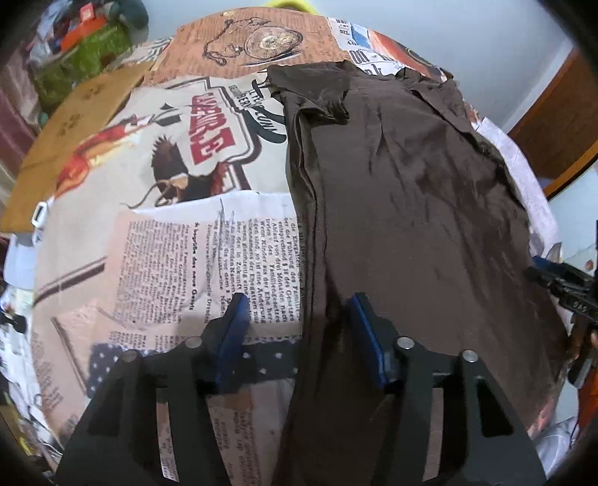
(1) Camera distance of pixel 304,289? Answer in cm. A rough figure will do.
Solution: 13 cm
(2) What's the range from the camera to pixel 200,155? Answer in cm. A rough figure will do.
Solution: 17 cm
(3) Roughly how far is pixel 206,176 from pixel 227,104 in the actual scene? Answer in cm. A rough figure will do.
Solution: 16 cm
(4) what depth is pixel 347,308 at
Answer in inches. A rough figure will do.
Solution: 5 in
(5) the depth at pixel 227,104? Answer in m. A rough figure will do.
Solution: 0.26 m
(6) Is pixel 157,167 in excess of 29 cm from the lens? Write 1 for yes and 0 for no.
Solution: 0
